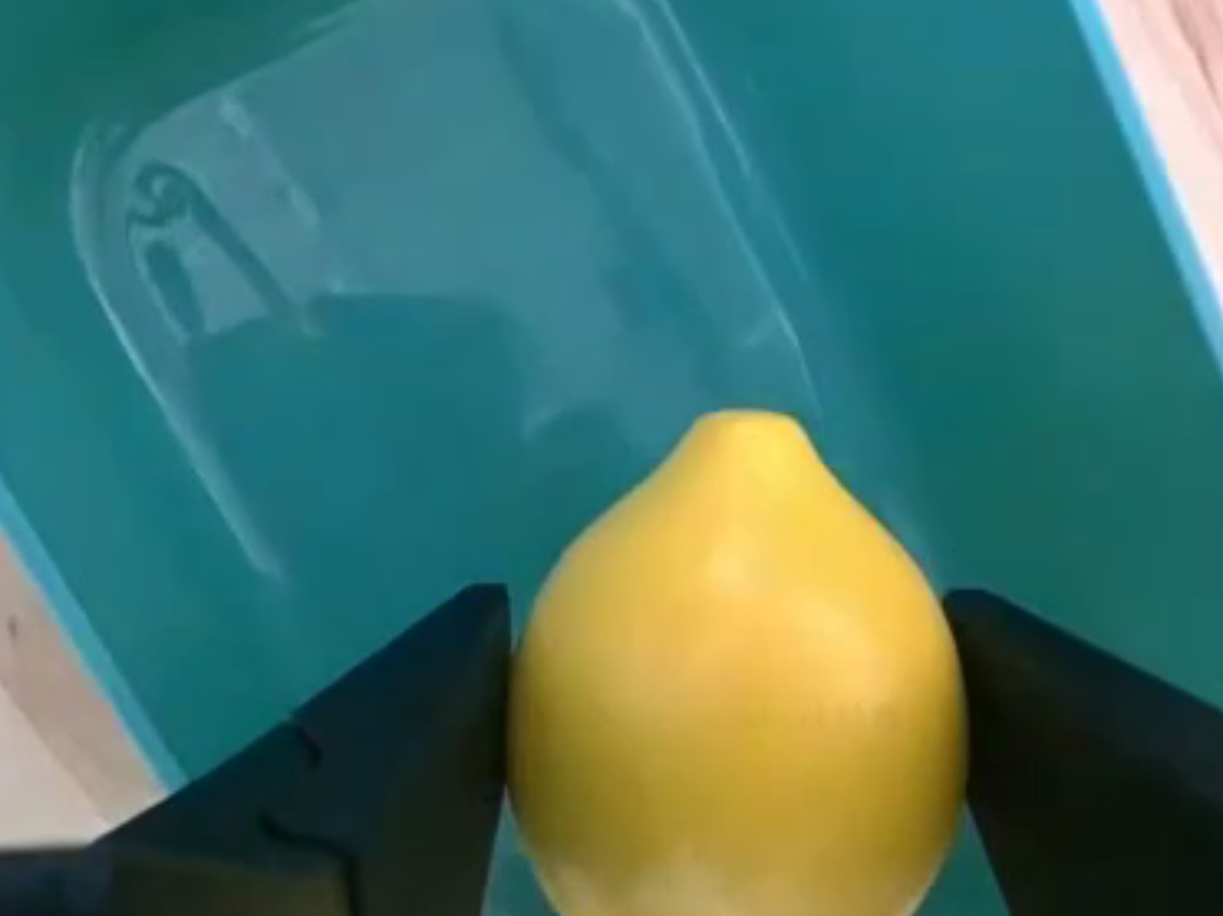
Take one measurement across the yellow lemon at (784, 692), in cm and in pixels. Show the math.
Real span ≈ 4.3 cm
Endpoints: (550, 894), (920, 576)
Span in the image = √((920 − 550)² + (894 − 576)²) = 488 px
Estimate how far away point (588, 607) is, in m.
0.09
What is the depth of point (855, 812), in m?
0.09
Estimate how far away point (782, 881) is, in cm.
8.6
